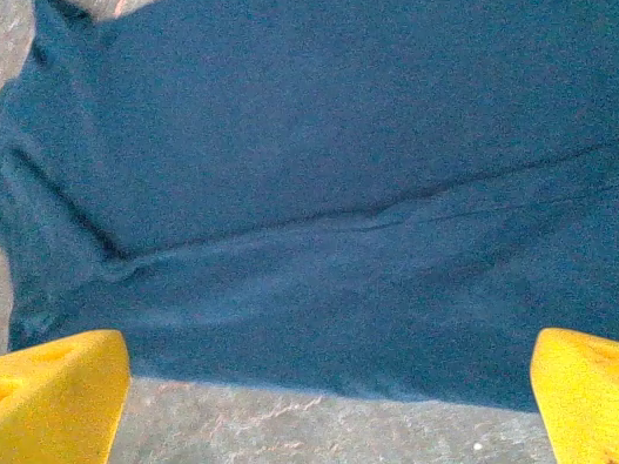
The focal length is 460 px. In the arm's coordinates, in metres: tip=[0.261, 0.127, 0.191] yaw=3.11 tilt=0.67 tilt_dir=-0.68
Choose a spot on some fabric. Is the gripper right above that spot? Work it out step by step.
Fabric: pixel (387, 149)
Spot straight below the gripper: (505, 226)
Error right in the image ≈ -0.067 m
Error up in the image ≈ 0.040 m
Image right, in the arm's axes = (cos(yaw), sin(yaw)) = (cos(3.11), sin(3.11)) = (-1.000, 0.032)
Image up, in the arm's axes = (-sin(yaw), cos(yaw)) = (-0.032, -1.000)
Move = error right × image right + error up × image up = -0.067 × (-1.000, 0.032) + 0.040 × (-0.032, -1.000) = (0.066, -0.042) m
Goal = tip + move = (0.261, 0.127) + (0.066, -0.042) = (0.327, 0.085) m
Length of the move = √(0.066² + (-0.042)²) = 0.078 m
Lined up (within 0.02 m)? 0.078 ≥ 0.02, so no
